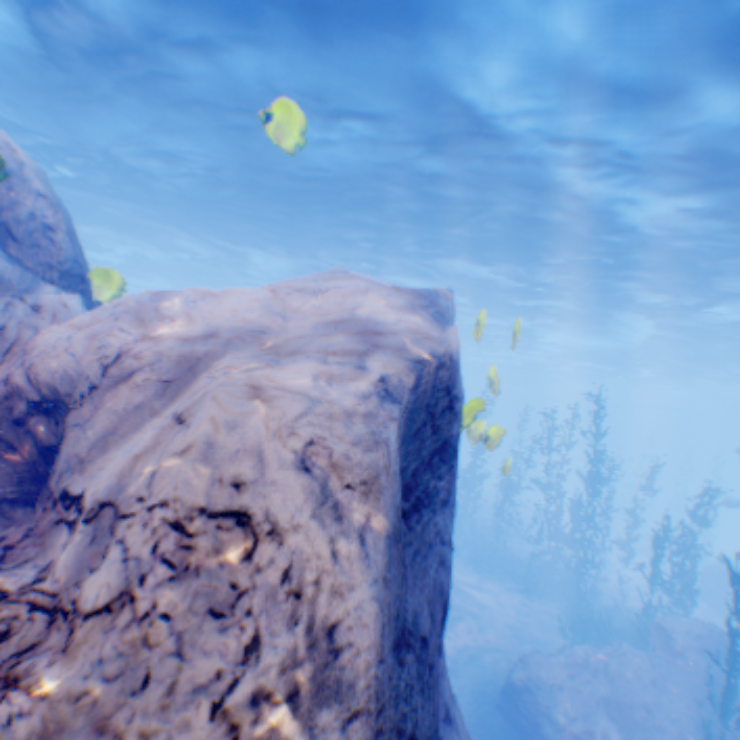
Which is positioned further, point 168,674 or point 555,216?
point 555,216

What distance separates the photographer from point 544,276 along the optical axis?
96.1 feet

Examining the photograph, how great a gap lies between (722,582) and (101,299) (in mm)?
30482

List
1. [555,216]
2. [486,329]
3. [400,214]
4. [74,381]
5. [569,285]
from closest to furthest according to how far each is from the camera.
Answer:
1. [74,381]
2. [555,216]
3. [400,214]
4. [569,285]
5. [486,329]

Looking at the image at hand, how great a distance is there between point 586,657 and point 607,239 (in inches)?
516

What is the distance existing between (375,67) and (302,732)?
1407cm

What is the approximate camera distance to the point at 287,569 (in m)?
2.78

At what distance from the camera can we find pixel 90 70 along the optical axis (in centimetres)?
1665

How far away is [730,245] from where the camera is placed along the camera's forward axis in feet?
69.9

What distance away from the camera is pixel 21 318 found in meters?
5.82

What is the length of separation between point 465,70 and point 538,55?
60.0 inches

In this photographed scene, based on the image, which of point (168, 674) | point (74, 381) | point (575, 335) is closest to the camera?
point (168, 674)

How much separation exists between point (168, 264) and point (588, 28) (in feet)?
121

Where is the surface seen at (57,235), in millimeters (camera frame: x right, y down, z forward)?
(-3912, -1665, 8210)

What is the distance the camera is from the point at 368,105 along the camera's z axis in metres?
16.0

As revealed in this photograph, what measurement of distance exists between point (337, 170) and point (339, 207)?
388cm

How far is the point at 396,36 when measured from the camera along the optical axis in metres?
13.0

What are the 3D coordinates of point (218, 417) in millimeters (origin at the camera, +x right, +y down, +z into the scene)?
(-768, 242, 3306)

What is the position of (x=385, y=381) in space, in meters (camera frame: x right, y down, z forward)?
(0.08, 0.07, 3.79)

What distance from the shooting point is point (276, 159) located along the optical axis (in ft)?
68.0

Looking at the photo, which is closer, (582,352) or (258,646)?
(258,646)

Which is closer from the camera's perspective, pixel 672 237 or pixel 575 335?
pixel 672 237

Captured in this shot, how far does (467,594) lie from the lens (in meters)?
22.8
